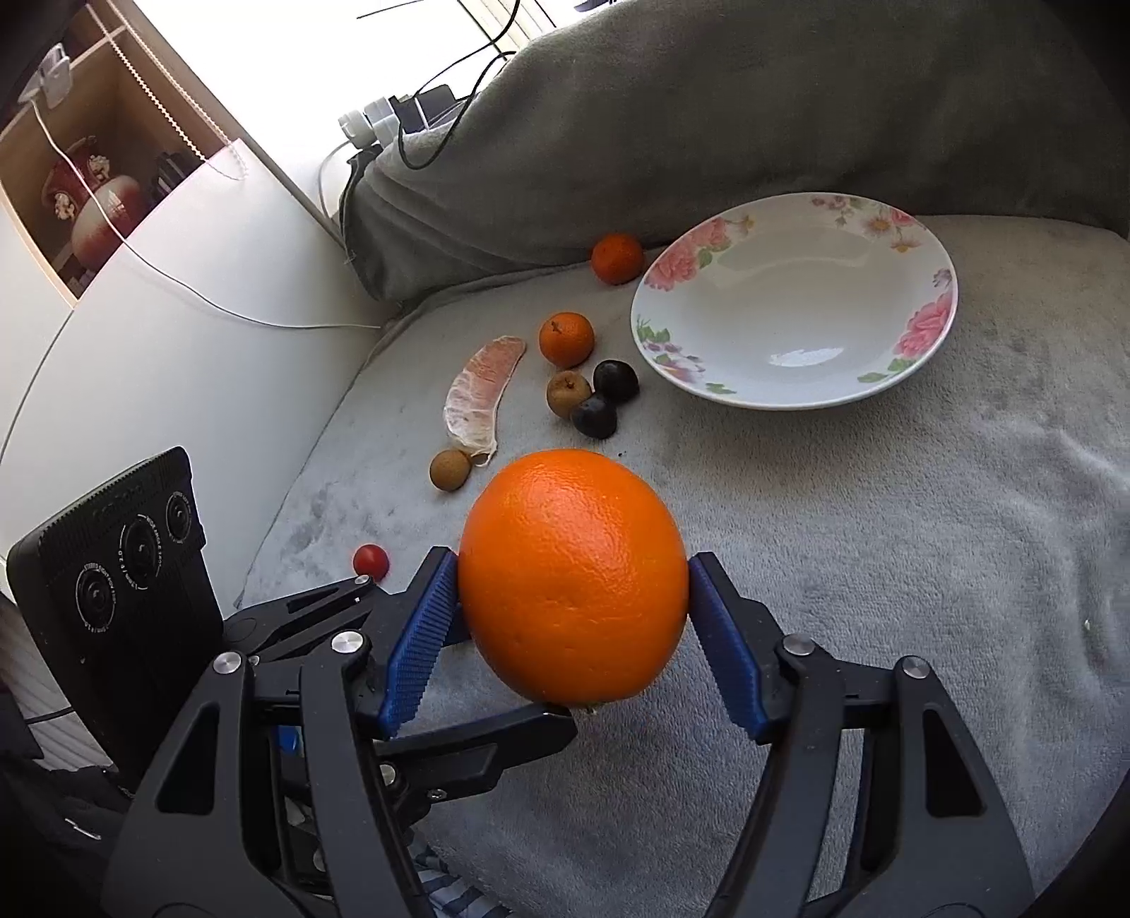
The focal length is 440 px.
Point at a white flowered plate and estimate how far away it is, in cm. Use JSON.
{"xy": [790, 301], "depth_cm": 20.9}
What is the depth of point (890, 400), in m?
0.151
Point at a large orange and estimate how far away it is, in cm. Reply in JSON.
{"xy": [574, 585], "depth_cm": 9.0}
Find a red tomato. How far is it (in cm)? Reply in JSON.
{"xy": [371, 559], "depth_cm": 25.4}
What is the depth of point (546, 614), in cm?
9.0
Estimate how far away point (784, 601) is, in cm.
13.3
